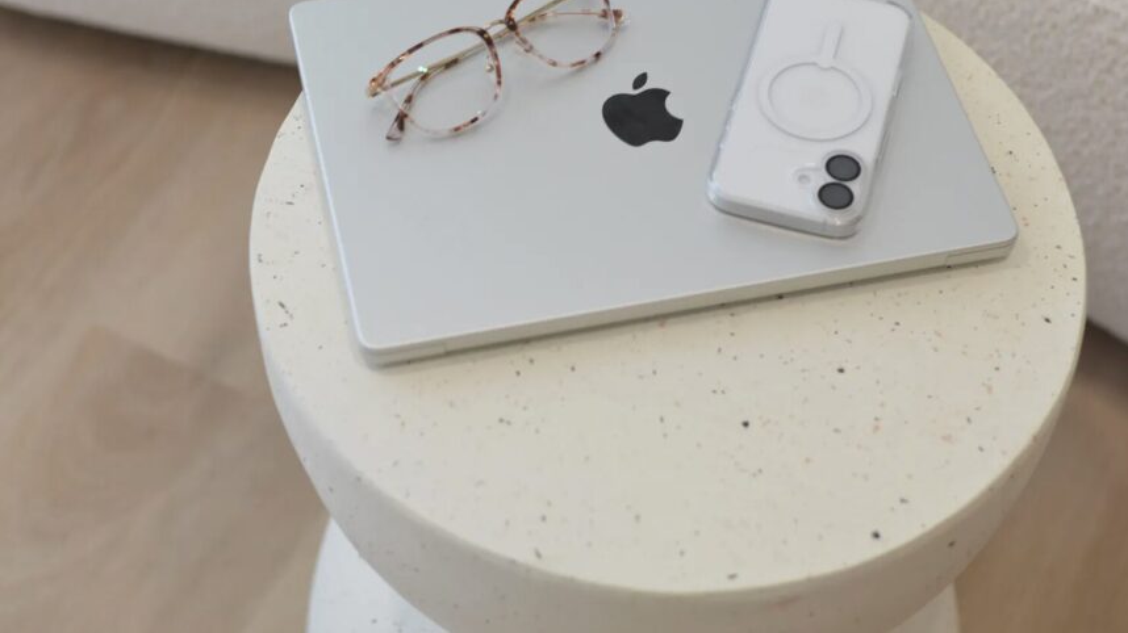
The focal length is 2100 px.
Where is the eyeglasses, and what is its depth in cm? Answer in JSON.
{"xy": [475, 87], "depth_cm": 104.4}
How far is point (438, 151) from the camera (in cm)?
101.4
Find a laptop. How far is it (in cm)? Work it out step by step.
Pixel: (598, 187)
Edges: (324, 181), (969, 128)
Span in pixels = √((969 - 324)² + (181 - 128)²) = 647 px
True span ≈ 31.0 cm
Depth = focal length × true span / span in pixels = 2100 × 31.0 / 647 = 100.6 cm
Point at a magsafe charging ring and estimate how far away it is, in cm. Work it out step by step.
Pixel: (817, 93)
Edges: (759, 103), (868, 87)
Span in pixels = √((868 - 759)² + (103 - 87)²) = 110 px
True span ≈ 5.5 cm
Depth = focal length × true span / span in pixels = 2100 × 5.5 / 110 = 105.0 cm
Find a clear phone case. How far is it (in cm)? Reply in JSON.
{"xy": [811, 110], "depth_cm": 102.6}
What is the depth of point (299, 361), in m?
0.964
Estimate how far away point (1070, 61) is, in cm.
129.4
